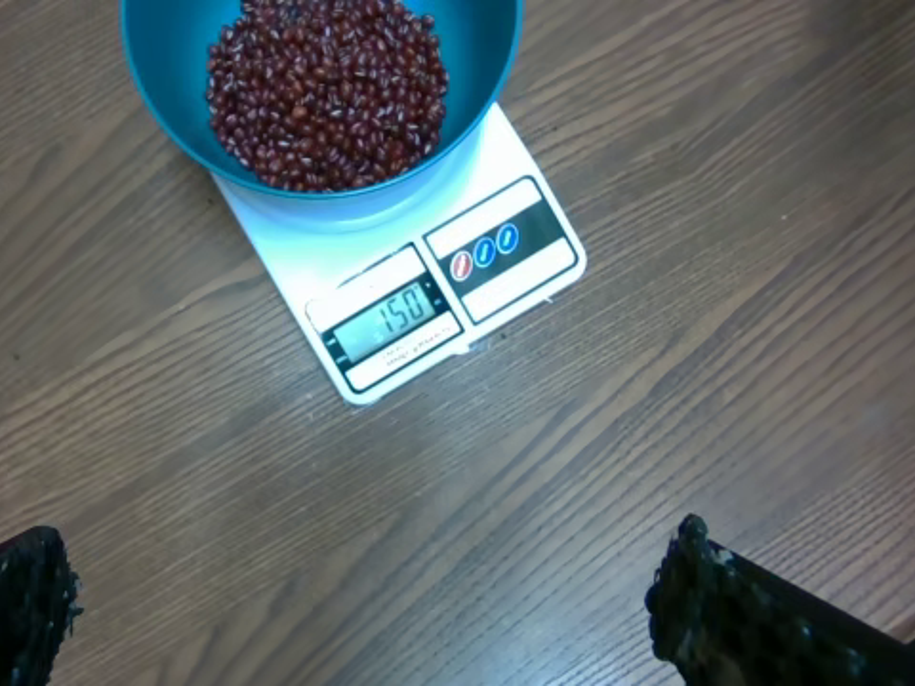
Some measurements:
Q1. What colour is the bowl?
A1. Blue

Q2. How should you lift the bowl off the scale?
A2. Keep it level to avoid spilling

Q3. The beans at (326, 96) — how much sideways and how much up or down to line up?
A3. Move 0.9 in left and 1.9 in up.

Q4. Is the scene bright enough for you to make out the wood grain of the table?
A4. Yes, it's well lit

